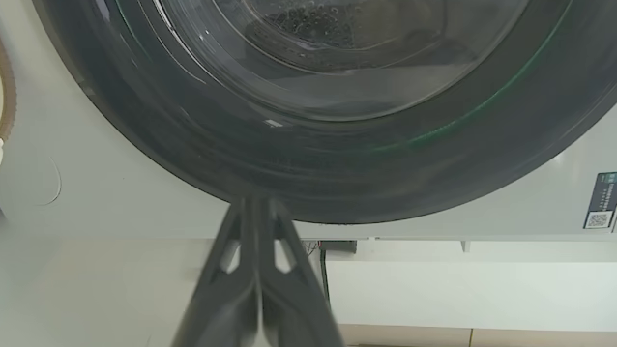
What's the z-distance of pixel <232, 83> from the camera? 0.442 meters
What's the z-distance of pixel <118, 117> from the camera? 0.396 meters
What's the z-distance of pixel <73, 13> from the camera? 0.349 meters
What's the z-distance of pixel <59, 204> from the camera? 0.487 meters
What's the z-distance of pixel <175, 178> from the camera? 0.465 meters
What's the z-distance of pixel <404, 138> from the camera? 0.425 meters
